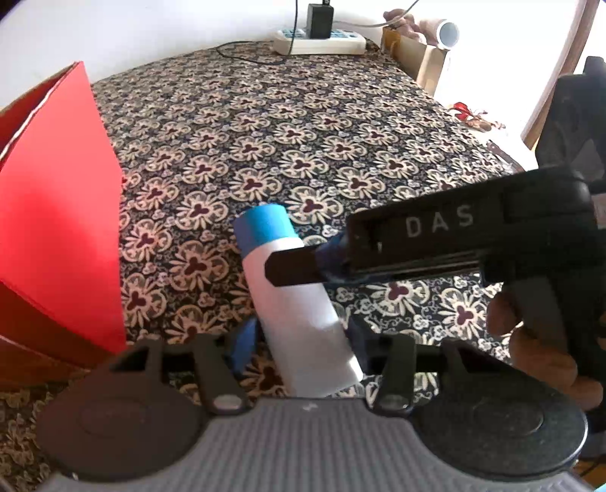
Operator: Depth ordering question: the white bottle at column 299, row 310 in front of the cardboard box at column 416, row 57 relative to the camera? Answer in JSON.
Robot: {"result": true}
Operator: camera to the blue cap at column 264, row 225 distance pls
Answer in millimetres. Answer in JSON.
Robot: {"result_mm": 169}
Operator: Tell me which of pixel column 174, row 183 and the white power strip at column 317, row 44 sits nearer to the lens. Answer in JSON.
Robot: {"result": "pixel column 174, row 183"}
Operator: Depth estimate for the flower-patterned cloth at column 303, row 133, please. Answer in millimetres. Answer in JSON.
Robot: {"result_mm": 273}
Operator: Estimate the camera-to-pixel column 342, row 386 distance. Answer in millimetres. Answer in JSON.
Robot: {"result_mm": 124}
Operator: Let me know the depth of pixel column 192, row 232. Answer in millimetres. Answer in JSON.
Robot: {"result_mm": 198}
